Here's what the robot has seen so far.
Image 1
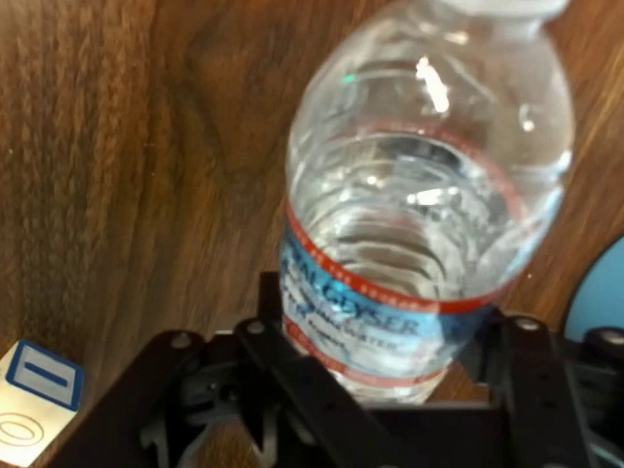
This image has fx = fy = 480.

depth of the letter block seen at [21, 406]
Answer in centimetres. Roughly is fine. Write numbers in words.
sixteen centimetres

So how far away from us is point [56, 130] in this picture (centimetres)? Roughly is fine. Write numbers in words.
sixteen centimetres

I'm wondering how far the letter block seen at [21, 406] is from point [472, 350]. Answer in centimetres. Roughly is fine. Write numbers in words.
fifteen centimetres

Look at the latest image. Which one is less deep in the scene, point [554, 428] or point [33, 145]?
point [554, 428]

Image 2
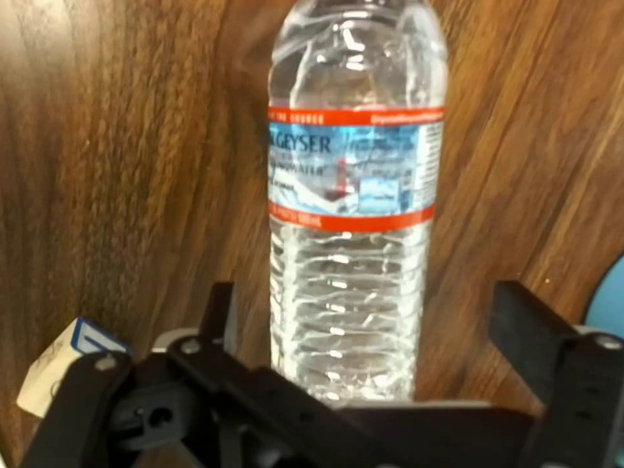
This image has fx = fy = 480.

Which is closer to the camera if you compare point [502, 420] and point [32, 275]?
point [502, 420]

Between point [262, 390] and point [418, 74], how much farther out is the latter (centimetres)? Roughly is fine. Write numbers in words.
six centimetres

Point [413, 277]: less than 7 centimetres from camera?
no

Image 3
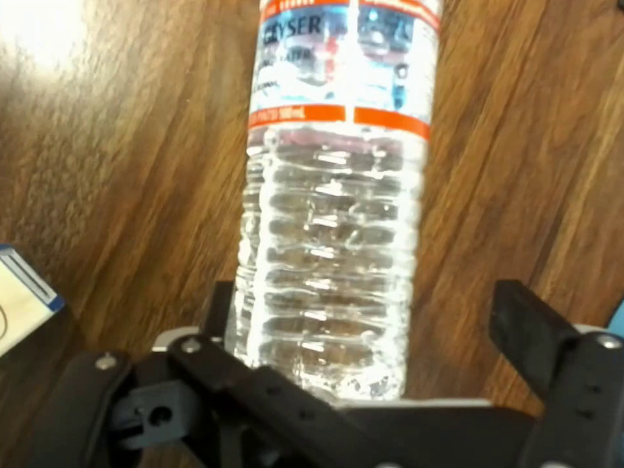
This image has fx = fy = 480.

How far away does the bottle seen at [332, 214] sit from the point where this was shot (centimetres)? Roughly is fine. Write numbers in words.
fourteen centimetres

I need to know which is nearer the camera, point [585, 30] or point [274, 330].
point [274, 330]

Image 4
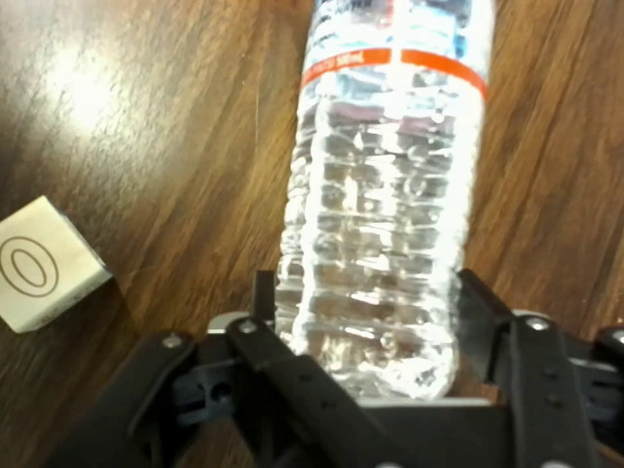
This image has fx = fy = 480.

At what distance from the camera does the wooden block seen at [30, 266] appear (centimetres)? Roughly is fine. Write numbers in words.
thirteen centimetres

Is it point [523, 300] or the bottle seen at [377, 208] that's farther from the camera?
point [523, 300]

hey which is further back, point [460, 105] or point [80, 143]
point [80, 143]

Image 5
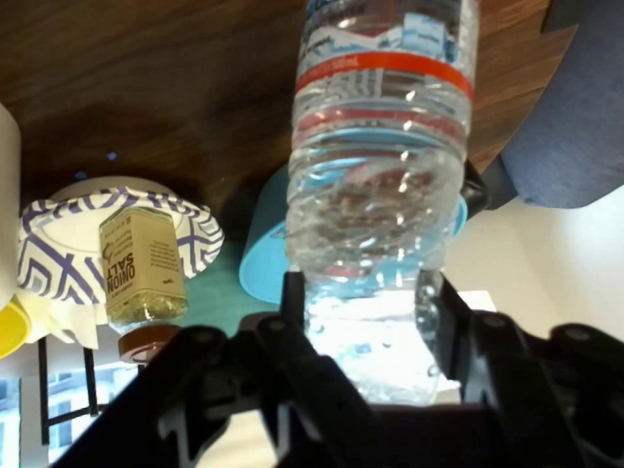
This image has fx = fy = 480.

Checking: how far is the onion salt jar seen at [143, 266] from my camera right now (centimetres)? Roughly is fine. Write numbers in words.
twenty-nine centimetres

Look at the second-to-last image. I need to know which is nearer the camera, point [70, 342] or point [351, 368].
point [351, 368]

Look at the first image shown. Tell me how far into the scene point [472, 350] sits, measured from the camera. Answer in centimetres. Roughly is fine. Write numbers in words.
fourteen centimetres

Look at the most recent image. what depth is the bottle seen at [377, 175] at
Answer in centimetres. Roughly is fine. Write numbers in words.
fifteen centimetres

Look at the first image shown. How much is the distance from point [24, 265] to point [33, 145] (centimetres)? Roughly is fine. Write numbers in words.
five centimetres

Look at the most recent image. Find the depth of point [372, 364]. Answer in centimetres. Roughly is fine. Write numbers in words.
sixteen centimetres

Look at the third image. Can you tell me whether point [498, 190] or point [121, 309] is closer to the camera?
point [121, 309]

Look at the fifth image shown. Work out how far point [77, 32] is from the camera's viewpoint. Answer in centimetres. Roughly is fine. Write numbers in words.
twenty-one centimetres

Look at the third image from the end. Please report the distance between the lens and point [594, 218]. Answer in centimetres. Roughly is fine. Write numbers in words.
twenty-six centimetres

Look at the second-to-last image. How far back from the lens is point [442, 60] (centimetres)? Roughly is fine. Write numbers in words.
fourteen centimetres

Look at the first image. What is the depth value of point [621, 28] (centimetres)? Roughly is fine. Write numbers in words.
twenty-three centimetres

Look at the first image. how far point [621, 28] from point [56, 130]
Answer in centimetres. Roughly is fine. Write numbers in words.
twenty-five centimetres

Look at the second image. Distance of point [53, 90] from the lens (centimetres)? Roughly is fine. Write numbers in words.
seventeen centimetres

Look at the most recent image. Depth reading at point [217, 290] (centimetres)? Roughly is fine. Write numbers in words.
thirty-six centimetres

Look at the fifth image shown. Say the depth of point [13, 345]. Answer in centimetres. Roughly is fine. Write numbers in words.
thirty-two centimetres

